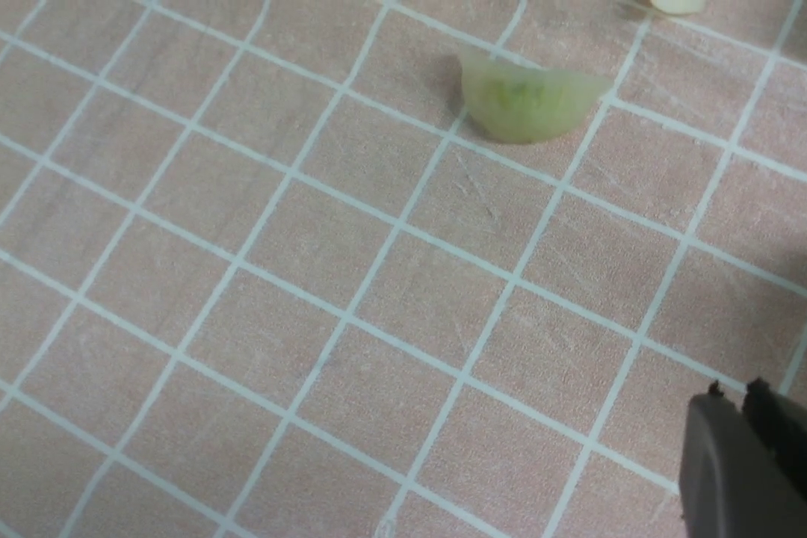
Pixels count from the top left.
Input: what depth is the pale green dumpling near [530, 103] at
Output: 0.244 m
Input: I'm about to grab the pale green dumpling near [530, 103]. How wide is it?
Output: 0.027 m
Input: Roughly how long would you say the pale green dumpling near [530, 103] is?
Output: 0.047 m
